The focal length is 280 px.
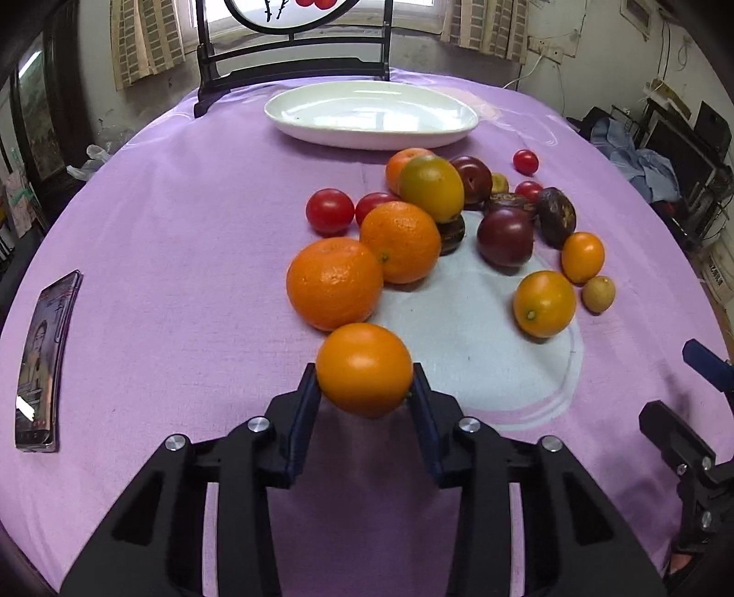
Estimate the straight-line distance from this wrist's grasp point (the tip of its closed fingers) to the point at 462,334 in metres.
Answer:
0.057

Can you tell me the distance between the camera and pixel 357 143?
0.717 feet

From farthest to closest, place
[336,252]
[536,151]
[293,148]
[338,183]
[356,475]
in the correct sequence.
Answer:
[536,151], [293,148], [338,183], [336,252], [356,475]

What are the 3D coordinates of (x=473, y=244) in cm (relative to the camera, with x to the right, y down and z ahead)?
(7.6, -4.0, 18.1)

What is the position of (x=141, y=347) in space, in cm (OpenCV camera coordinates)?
(-13.1, 2.7, 12.8)

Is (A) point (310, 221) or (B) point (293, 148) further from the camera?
(B) point (293, 148)

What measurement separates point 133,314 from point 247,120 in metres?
0.306

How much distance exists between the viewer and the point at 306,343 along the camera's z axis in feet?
0.447

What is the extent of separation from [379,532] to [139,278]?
211mm

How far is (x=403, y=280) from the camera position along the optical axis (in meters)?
0.147

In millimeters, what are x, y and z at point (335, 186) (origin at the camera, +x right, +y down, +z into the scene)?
(-22, -93, 212)

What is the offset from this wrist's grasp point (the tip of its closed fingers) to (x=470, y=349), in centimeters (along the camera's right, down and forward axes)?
(5.6, -1.1, 0.6)

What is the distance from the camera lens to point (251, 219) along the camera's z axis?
187 mm

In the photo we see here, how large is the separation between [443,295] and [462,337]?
28 mm

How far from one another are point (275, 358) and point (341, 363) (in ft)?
0.157

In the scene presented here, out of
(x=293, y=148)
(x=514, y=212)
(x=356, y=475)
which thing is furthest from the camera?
(x=293, y=148)

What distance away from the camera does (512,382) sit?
125mm

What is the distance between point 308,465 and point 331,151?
0.259 metres

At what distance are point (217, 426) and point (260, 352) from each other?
4.3cm

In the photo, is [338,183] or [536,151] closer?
[338,183]

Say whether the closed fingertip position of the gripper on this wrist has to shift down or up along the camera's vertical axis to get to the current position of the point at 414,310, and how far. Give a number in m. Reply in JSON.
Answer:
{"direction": "up", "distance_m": 0.031}

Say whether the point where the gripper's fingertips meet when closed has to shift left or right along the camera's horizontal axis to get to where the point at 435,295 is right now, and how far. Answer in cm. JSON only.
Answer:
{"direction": "right", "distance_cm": 4.1}

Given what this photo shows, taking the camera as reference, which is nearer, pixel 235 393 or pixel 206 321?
pixel 235 393

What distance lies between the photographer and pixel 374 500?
9.6 cm

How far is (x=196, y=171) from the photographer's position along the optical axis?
0.230m

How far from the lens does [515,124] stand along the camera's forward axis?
0.339 m

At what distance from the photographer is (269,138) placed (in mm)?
266
